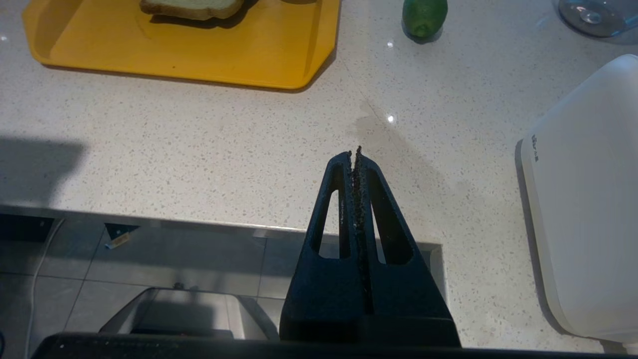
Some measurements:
**What's the distance from my viewpoint to point x=267, y=255 (centimetres)? Round it. Answer in a sentence.**
Seen from the camera, point x=267, y=255 lies at a depth of 115 centimeters.

**How far from the camera would you say point x=278, y=33 is (centimetres)? Round it. Answer in a sentence.**
The range from the camera to point x=278, y=33 is 47 centimeters.

**Not the pixel distance, the real one: how far is point x=154, y=19 from point x=267, y=255 (centimetres)? Round it. Answer in a sentence.**
In the real scene, point x=154, y=19 and point x=267, y=255 are separated by 85 centimeters, point to point.

**Estimate depth: point x=254, y=40. (Unit: centimetres) Round it. Answer in a sentence.**
By my estimate, point x=254, y=40 is 47 centimeters from the camera.

